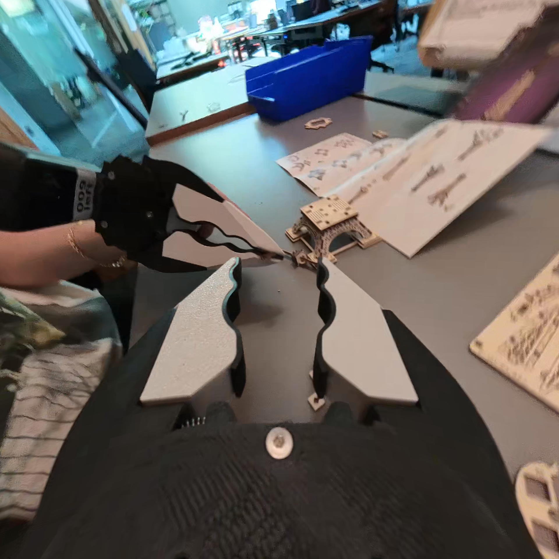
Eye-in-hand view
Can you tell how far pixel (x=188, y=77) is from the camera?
About 243.8 cm

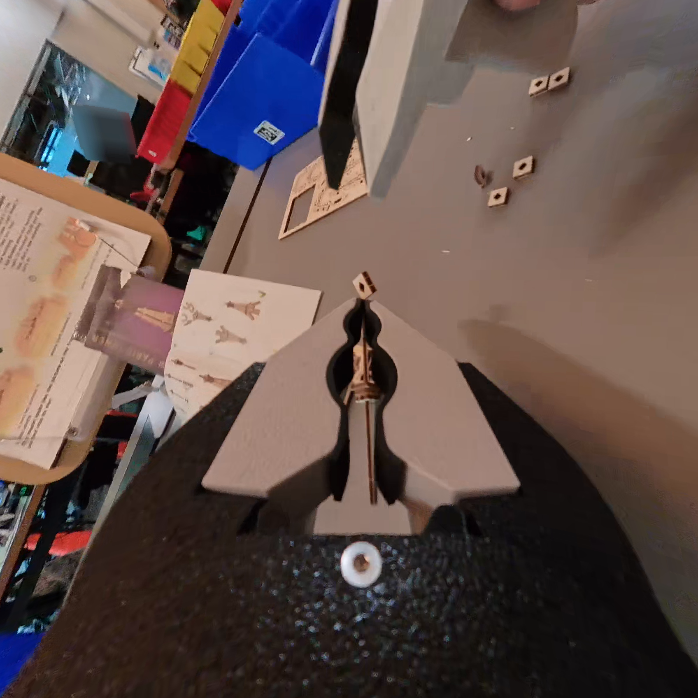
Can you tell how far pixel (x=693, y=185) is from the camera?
About 11.3 cm

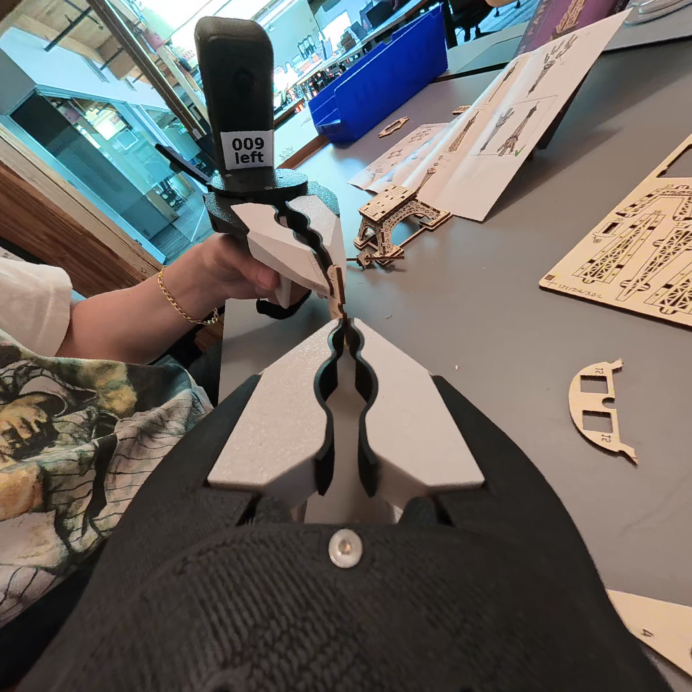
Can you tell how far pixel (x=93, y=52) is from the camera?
About 461.7 cm

